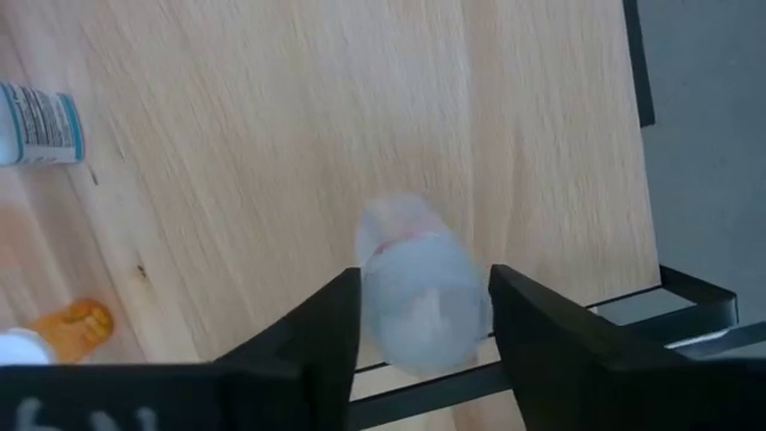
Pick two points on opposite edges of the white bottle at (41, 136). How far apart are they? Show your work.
Real span ≈ 4.6 cm
Endpoints: (41, 91), (41, 163)
Apparent span = 163 − 91 = 72 px
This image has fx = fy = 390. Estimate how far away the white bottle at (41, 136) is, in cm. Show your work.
Depth = focal length × real span / apparent span = 390 × 4.6 / 72 = 24.9 cm
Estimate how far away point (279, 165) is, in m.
0.146
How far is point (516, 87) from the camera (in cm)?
14.8
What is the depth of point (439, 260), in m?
0.100
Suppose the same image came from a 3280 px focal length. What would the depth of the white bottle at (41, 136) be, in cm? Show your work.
Depth = focal length × real span / apparent span = 3280 × 4.6 / 72 = 209.6 cm
